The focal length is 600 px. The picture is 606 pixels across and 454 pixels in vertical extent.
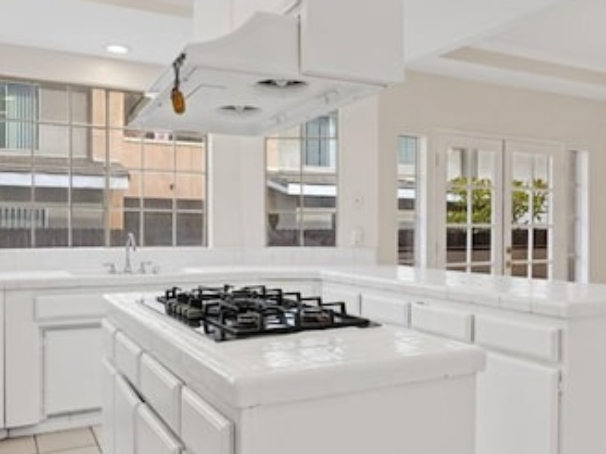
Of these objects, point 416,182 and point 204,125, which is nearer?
point 204,125

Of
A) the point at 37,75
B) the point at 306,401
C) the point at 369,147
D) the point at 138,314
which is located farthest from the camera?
the point at 369,147

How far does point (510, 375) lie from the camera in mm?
2477

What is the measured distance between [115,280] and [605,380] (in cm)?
247

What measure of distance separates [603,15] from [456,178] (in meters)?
1.70

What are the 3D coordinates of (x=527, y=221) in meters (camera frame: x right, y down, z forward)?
(2.14, -0.06, 5.89)

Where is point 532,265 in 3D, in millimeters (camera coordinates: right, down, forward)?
(2205, 373, 5913)

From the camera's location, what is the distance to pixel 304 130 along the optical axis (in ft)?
15.5

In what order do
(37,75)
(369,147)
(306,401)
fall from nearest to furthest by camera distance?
(306,401), (37,75), (369,147)

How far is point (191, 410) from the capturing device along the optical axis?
4.47 ft

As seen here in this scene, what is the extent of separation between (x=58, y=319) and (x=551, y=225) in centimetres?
470

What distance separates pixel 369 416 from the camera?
1.30m

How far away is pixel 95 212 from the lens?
13.8 feet

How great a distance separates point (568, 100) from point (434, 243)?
7.27ft

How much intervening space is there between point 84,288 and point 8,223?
98 centimetres

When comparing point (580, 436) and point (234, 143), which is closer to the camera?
point (580, 436)

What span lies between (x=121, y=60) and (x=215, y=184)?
3.68 feet

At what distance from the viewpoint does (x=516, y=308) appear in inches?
96.4

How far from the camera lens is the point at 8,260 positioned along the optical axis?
379 cm

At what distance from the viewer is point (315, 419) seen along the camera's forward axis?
4.05 feet

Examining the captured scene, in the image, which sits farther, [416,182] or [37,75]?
[416,182]

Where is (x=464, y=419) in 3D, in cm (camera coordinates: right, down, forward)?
(37, 44, 141)

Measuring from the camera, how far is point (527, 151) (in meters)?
5.85
